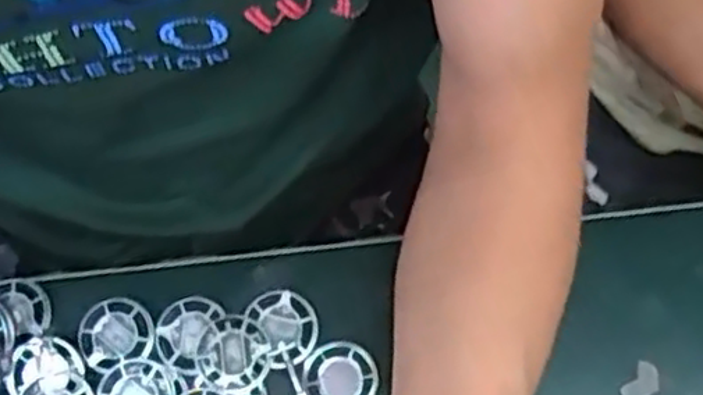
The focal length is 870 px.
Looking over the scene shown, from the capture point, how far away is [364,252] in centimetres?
46.9

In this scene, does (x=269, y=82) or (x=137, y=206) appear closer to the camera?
(x=269, y=82)

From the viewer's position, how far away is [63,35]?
33.6cm

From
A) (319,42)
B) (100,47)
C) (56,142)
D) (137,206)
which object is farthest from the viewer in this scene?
(137,206)

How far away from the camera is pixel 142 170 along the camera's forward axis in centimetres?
47.8

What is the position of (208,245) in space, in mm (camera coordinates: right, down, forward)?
(-88, 30, 536)

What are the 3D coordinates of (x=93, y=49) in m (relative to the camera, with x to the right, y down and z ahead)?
(-0.106, -0.061, 0.351)

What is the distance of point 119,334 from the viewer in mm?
466

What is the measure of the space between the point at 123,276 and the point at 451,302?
0.193 m

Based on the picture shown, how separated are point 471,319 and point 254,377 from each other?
13.4cm

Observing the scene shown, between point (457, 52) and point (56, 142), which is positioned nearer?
point (457, 52)

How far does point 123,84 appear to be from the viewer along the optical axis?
0.387m

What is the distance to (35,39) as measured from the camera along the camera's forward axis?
1.095ft

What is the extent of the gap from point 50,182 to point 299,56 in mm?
176

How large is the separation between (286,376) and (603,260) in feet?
0.600

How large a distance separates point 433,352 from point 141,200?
0.208 m

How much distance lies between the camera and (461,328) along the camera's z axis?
0.377 metres

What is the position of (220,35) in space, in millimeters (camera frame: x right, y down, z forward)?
(-53, -66, 350)

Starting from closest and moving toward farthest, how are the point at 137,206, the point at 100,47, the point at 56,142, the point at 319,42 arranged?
the point at 100,47, the point at 319,42, the point at 56,142, the point at 137,206

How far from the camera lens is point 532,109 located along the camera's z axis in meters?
0.373

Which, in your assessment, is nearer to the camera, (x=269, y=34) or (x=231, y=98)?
(x=269, y=34)

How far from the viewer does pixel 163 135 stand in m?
0.443

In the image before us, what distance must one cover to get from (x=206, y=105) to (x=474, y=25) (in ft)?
0.456
